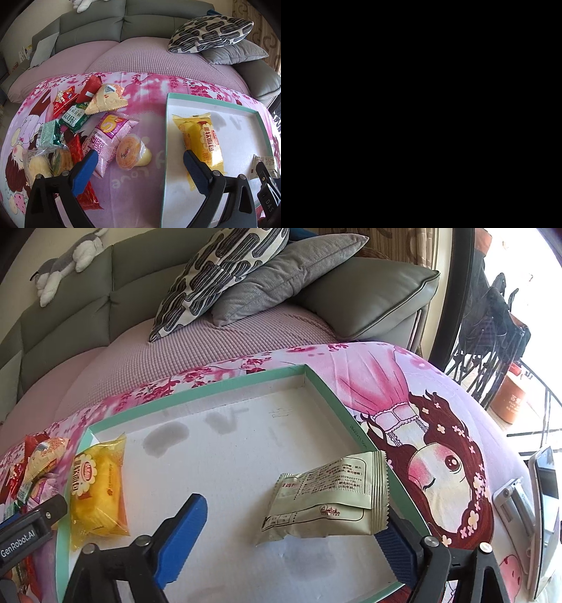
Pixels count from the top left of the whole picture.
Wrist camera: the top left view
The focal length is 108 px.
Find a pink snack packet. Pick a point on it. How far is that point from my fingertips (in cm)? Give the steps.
Where the fingertips would meet: at (139, 148), depth: about 13.1 cm
Pink snack packet: at (107, 140), depth: about 14.1 cm
Ahead = object depth - fingertip depth = 14.1 - 13.1 = 1.0 cm
Right of the fingertips: about -4.4 cm
Down from the fingertips: about -0.8 cm
Distance = sqrt(ahead^2 + right^2 + down^2) = sqrt(1.0^2 + (-4.4)^2 + (-0.8)^2) = 4.6 cm
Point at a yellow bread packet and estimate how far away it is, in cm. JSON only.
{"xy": [202, 140], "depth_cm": 11.1}
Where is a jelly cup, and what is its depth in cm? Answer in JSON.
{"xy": [130, 152], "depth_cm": 12.4}
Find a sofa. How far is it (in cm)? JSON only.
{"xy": [140, 52], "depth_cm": 36.2}
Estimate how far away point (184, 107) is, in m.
0.202
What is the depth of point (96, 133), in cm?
13.6
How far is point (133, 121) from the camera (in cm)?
15.5
